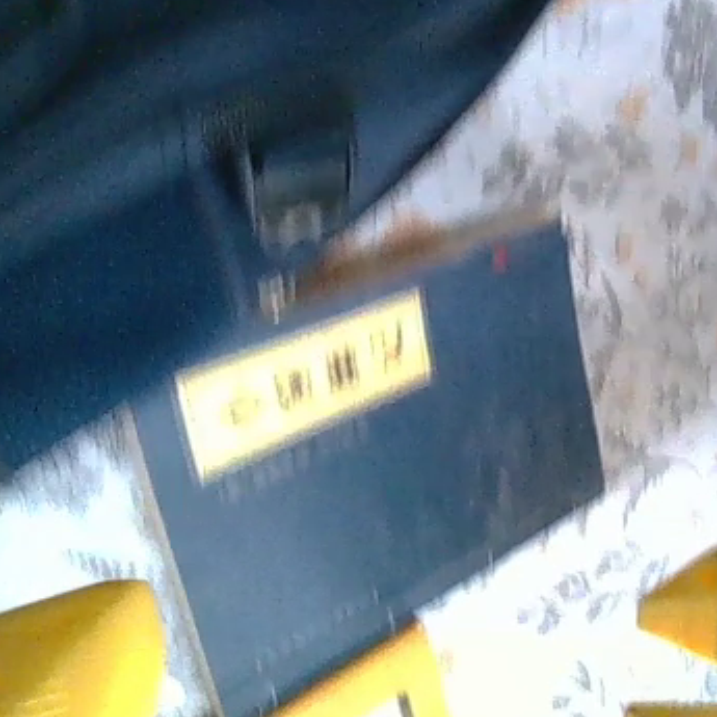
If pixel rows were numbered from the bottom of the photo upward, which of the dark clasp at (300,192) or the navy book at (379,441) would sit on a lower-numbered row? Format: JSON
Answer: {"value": "the navy book"}
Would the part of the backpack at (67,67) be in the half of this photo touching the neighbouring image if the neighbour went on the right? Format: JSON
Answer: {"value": "no"}
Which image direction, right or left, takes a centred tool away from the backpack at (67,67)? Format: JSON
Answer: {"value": "right"}
